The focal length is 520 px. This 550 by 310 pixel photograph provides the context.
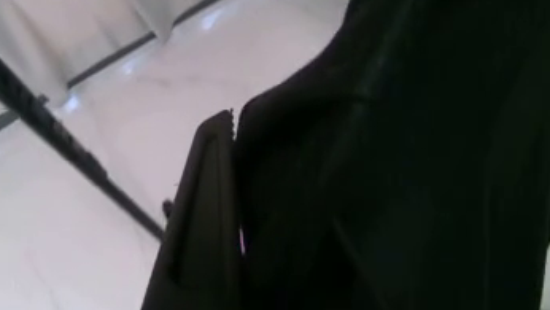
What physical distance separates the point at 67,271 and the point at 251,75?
747 mm

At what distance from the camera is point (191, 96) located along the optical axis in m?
1.521

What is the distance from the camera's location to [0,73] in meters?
0.611

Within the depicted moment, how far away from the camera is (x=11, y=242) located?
139.2 cm

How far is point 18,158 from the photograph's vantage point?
5.085 ft

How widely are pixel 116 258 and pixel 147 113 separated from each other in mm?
453

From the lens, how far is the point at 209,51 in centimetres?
159.6

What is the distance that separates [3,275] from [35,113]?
881 millimetres

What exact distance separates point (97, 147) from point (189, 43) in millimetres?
442

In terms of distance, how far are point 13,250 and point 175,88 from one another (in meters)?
0.666

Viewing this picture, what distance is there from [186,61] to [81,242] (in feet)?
2.086

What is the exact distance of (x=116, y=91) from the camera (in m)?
1.604

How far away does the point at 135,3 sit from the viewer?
152.1 centimetres

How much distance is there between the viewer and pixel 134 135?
1495 mm

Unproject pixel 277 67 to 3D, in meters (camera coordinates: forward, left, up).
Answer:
(1.503, -0.004, 0.251)

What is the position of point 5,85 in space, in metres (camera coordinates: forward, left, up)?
(0.619, 0.343, 0.090)

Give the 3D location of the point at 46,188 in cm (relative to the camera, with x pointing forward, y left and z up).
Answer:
(146.3, 67.5, -10.0)

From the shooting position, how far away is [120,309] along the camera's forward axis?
4.019 feet
